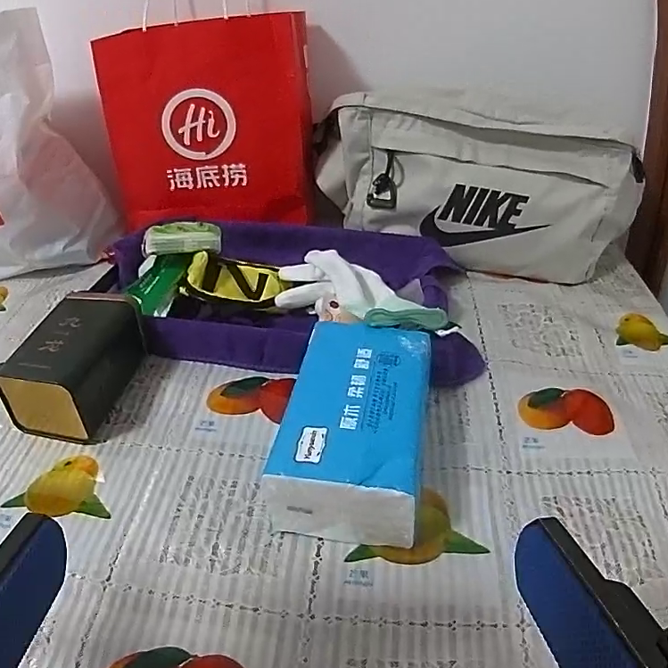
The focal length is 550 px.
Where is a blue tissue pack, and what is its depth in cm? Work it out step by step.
Location: (342, 467)
Edges: (280, 425), (422, 440)
Apparent size = sqrt((422 - 280)^2 + (440 - 425)^2) = 143 px
Actual size ≈ 8.5 cm
Distance = focal length * actual size / apparent size = 550 * 8.5 / 143 = 32.7 cm
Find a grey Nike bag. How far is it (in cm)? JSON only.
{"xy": [520, 193], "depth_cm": 51.8}
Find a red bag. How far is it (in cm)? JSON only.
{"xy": [202, 101], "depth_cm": 54.6}
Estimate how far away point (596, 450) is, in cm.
36.2
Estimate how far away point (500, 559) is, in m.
0.301
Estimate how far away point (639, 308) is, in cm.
51.2
